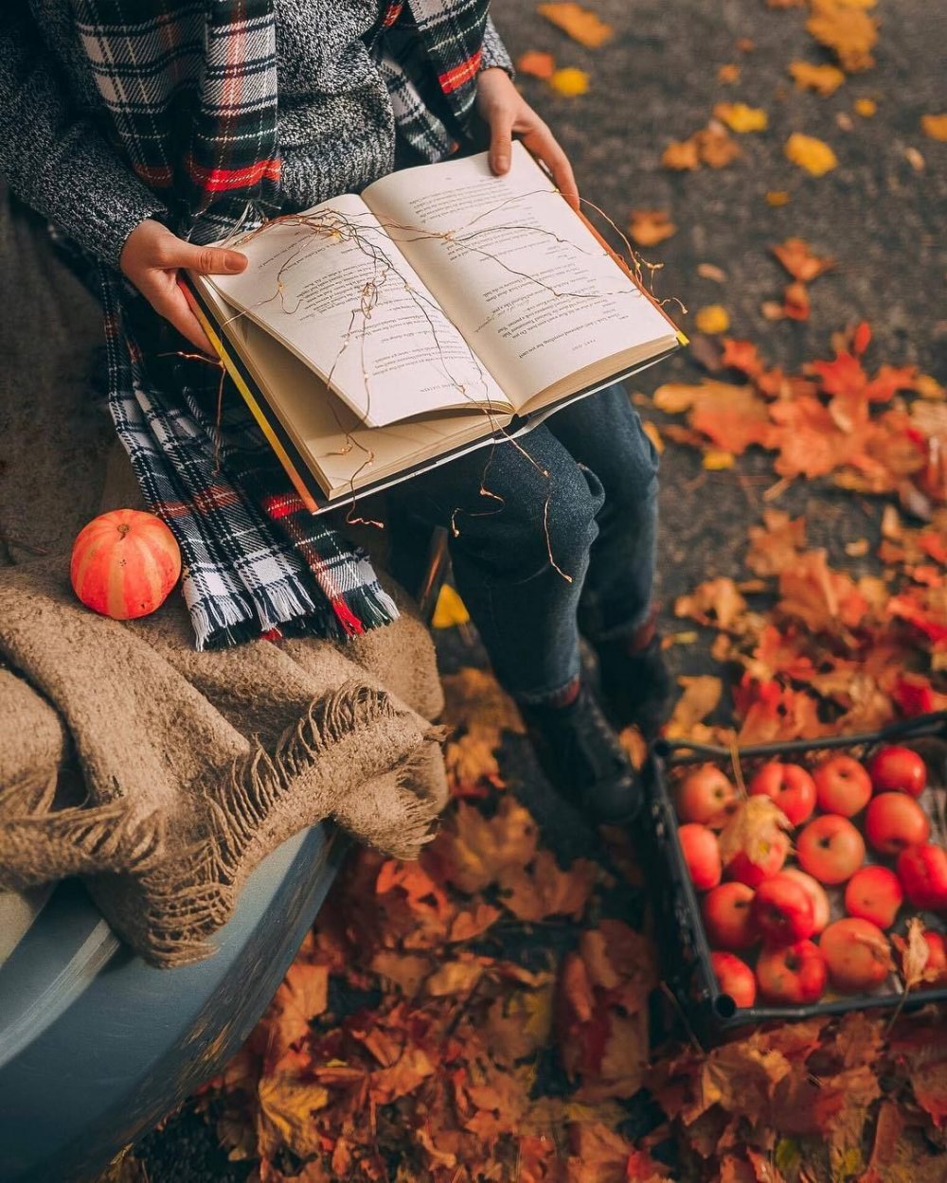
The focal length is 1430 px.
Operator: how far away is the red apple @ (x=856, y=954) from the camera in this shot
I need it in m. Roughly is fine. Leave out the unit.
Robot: 1.27
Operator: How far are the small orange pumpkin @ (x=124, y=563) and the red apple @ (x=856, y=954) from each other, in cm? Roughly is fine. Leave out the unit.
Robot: 73
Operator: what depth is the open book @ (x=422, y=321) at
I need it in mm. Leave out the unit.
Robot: 1070
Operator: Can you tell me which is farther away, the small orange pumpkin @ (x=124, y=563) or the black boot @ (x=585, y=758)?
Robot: black boot
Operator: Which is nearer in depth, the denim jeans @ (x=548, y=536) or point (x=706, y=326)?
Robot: denim jeans @ (x=548, y=536)
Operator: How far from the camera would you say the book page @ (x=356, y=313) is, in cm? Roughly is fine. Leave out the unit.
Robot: 105
